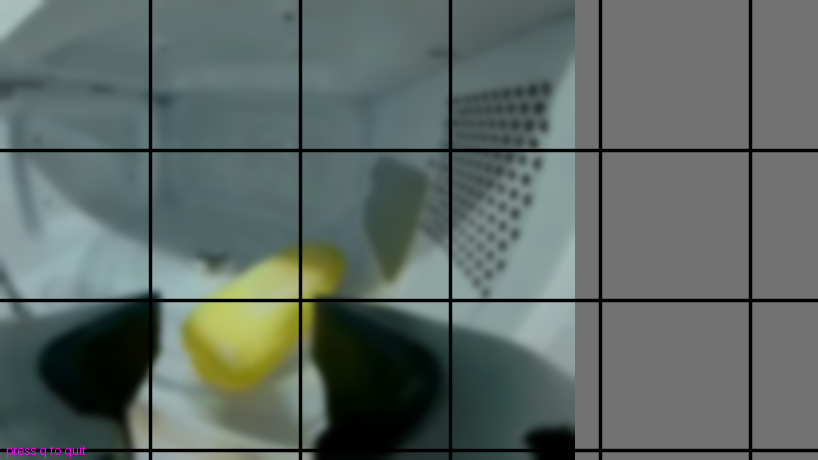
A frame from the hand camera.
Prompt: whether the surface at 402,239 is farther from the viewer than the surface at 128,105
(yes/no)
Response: No

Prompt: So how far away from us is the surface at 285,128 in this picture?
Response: ~9.9 inches

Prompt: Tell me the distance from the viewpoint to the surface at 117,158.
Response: ~8.2 inches

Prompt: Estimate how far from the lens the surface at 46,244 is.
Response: ~5.2 inches

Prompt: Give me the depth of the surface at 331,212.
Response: ~11.1 inches

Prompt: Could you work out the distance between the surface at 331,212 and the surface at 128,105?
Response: ~11.5 inches

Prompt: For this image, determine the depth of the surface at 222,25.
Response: ~3.8 inches

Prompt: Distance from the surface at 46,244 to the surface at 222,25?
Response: ~9.6 inches

